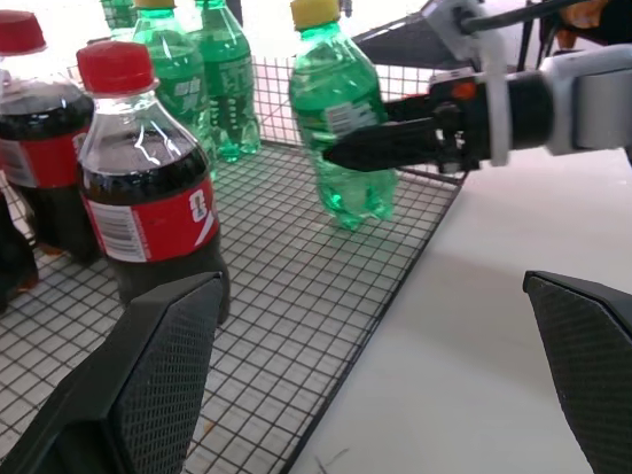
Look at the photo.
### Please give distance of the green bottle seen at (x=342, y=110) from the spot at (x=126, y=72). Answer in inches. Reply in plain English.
Just about 5.2 in.

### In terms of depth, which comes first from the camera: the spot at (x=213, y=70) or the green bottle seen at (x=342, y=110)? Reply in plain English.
The green bottle seen at (x=342, y=110), I think.

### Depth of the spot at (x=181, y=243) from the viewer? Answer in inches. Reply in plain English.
8.9 in.

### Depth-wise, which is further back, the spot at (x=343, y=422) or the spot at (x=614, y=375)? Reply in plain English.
The spot at (x=343, y=422) sits farther back.

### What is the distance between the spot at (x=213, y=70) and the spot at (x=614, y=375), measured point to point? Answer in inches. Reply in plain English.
Somewhere around 15.6 in.

